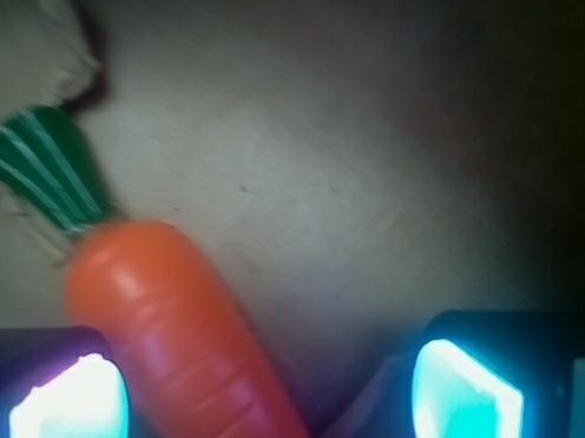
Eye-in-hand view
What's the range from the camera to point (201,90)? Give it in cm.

8.7 cm

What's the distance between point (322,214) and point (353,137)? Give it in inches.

0.7 in

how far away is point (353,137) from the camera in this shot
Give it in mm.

88 mm

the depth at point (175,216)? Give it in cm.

8.4 cm

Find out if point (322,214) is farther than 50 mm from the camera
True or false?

true

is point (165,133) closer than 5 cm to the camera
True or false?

false

